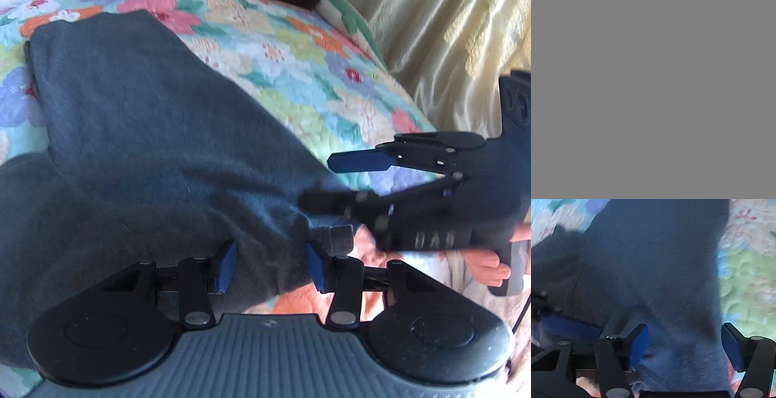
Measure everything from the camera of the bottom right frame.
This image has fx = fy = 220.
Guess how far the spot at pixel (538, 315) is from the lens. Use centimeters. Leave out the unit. 17.4
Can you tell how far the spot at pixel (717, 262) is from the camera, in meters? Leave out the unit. 0.261
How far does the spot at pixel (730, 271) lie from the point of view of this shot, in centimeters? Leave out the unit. 25.2
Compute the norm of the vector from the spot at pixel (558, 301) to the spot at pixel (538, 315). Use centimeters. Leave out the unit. 8.1
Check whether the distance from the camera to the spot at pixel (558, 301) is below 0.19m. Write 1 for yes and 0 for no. 0
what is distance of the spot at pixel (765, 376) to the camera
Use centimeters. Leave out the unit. 6.5
